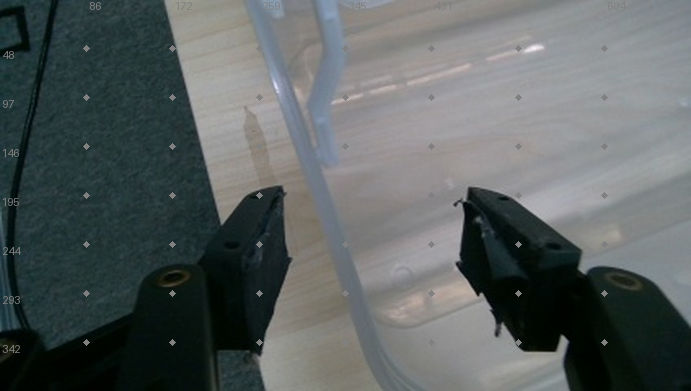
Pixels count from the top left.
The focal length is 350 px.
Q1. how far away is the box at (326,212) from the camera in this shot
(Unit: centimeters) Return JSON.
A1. {"answer_cm": 20.1}

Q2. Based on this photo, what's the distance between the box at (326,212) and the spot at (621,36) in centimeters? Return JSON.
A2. {"answer_cm": 22.4}

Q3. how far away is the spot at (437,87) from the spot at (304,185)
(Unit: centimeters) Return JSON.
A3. {"answer_cm": 10.1}

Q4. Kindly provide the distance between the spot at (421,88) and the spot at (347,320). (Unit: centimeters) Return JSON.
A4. {"answer_cm": 14.2}

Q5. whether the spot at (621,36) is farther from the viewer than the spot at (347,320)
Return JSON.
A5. {"answer": true}

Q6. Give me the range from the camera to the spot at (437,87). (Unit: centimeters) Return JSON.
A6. {"answer_cm": 21.5}

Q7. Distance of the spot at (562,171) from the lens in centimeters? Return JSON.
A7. {"answer_cm": 21.3}

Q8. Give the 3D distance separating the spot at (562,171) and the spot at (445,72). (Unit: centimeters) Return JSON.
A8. {"answer_cm": 9.3}

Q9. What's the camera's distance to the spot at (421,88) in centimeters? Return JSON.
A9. {"answer_cm": 21.5}

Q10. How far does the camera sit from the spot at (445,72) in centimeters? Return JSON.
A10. {"answer_cm": 21.7}

